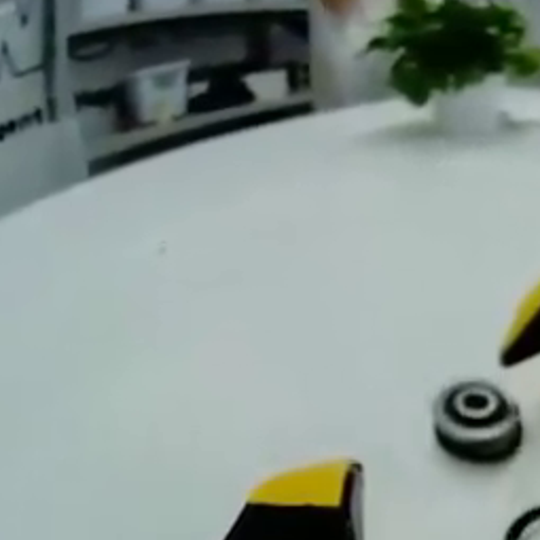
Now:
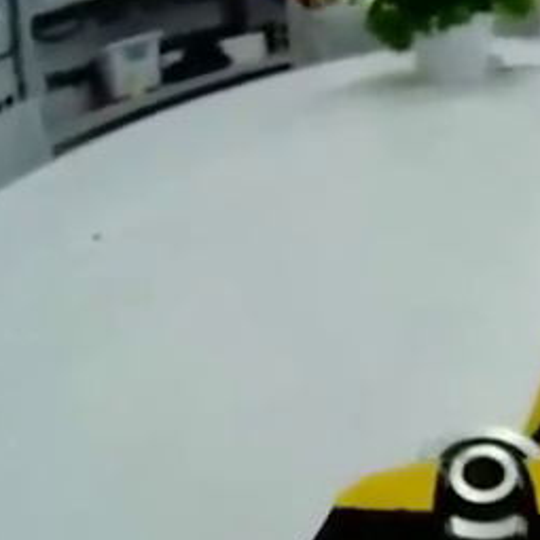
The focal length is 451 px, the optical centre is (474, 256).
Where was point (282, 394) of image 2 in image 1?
[336, 361]
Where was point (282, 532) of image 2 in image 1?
[337, 442]
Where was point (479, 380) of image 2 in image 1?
[475, 356]
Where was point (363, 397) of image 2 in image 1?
[394, 364]
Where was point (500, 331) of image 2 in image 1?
[492, 327]
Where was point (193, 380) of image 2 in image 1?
[267, 352]
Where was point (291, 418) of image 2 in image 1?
[343, 375]
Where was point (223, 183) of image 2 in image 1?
[270, 213]
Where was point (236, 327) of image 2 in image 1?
[297, 319]
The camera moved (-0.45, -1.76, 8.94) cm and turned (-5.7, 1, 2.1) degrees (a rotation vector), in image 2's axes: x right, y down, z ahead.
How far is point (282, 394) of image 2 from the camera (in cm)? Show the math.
Same point in image 1: (336, 361)
Lens distortion: too large to triangulate
Estimated depth ≈ 17.2 cm
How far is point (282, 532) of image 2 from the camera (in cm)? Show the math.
Same point in image 1: (337, 442)
Lens distortion: too large to triangulate
Estimated depth ≈ 11.8 cm
